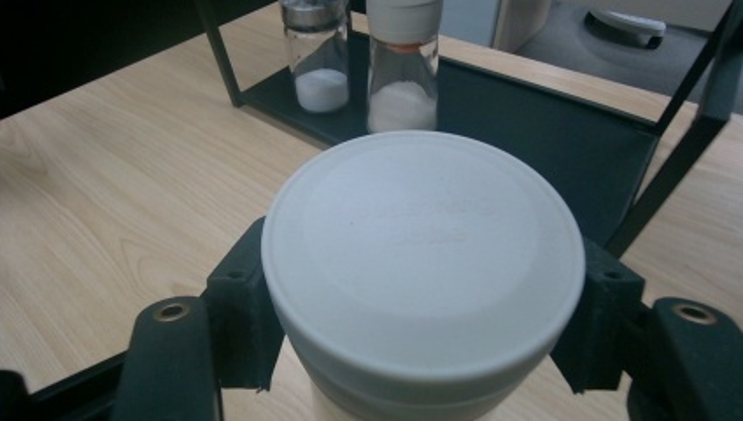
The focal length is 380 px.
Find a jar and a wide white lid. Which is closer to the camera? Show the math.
Jar: at (316, 30), depth ≈ 36.7 cm
Wide white lid: at (424, 265), depth ≈ 7.2 cm
Comparison: 7.2 < 36.7
Closer to the camera: wide white lid
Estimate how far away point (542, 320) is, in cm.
6.4
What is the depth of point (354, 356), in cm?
6.0
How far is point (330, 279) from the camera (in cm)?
7.0
